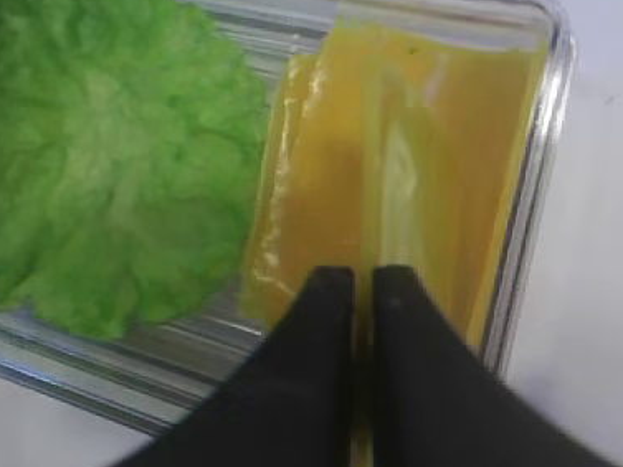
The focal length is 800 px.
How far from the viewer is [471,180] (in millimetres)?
207

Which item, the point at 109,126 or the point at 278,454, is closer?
the point at 278,454

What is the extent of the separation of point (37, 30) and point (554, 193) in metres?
0.177

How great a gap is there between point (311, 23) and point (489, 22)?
6.8 centimetres

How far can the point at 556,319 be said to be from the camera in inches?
9.88

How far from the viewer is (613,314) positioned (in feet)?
0.801

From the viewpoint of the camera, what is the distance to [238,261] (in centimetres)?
26.5

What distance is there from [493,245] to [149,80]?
0.132 m

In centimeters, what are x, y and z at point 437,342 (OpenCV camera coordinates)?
(1.4, 1.2, 9.3)

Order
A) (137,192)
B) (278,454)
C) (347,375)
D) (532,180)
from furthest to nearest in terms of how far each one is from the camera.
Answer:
(137,192) > (532,180) > (347,375) > (278,454)

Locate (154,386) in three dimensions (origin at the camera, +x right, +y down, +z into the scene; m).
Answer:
(-0.053, 0.052, 0.285)

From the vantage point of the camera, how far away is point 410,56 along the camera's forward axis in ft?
0.751

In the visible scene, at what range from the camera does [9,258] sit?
0.279m

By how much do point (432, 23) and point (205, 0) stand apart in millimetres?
85

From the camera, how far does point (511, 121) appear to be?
19.9cm

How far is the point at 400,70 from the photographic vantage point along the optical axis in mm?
228

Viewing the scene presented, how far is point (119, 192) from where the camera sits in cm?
27.4

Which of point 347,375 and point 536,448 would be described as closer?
point 536,448

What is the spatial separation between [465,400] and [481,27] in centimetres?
17.3

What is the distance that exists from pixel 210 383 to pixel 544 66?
0.503 feet

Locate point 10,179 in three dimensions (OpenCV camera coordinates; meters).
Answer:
(-0.100, -0.019, 0.277)

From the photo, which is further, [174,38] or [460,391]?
[174,38]

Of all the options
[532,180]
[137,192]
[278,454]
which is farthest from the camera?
[137,192]
